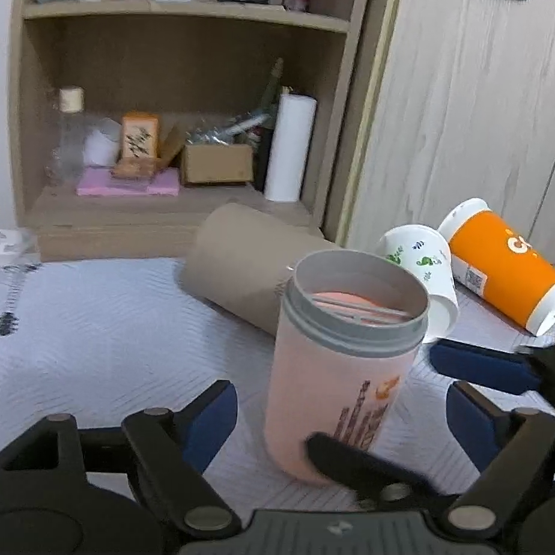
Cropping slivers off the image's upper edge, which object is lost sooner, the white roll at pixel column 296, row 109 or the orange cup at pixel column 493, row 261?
the white roll

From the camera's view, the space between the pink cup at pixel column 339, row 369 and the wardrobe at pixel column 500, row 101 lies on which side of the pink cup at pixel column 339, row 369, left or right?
right

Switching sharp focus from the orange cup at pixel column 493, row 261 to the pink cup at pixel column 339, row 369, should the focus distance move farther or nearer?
nearer

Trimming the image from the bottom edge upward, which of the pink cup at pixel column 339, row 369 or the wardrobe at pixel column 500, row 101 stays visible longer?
the wardrobe

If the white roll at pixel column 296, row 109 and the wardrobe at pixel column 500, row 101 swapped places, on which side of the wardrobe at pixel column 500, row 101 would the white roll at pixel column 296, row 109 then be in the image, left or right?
right

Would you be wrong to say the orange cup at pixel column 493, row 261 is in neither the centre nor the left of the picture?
no

